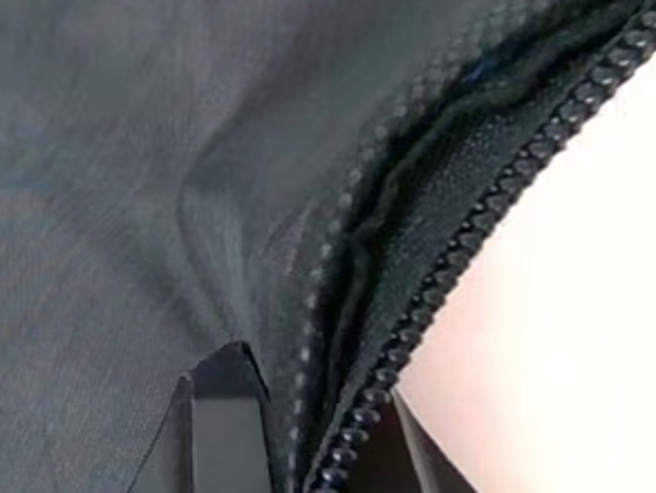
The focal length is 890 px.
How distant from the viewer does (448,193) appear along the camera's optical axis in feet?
0.233

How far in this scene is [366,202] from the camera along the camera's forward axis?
0.073 m

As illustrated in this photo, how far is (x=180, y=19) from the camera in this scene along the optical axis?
0.129 metres

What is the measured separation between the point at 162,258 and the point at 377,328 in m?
0.051

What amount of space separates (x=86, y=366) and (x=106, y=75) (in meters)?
0.046

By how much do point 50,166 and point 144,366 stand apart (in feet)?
0.119

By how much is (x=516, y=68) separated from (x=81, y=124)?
0.075 meters

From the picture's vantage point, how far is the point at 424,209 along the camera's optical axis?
0.072m

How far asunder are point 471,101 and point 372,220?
0.040ft

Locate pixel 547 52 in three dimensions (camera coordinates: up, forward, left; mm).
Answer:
(15, 72, -17)

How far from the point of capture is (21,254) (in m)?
0.120

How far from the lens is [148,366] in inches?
4.27

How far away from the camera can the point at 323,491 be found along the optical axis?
0.217 feet

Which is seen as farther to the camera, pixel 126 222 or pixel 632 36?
pixel 126 222

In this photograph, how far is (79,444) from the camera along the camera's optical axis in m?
0.106

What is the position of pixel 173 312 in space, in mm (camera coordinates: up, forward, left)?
(-8, 110, 20)

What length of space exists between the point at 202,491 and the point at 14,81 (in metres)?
0.090

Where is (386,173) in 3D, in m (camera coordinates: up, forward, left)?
(0.006, 0.073, -0.004)

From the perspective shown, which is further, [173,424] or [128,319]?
[128,319]

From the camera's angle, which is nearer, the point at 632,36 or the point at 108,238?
the point at 632,36

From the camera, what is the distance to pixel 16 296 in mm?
117
